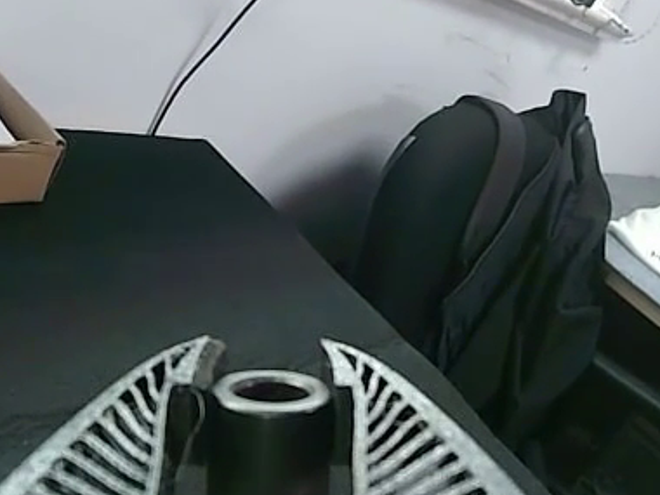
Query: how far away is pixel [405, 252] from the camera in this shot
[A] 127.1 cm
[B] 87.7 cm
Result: B
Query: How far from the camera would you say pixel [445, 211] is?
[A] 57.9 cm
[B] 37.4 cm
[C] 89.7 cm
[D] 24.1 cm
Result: C
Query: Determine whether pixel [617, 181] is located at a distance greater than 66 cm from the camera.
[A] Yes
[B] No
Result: A
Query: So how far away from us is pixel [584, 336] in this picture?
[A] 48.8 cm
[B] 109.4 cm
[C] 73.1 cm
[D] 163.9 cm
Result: B
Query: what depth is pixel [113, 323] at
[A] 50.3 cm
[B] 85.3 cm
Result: A
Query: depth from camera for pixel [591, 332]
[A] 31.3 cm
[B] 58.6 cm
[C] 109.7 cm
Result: C
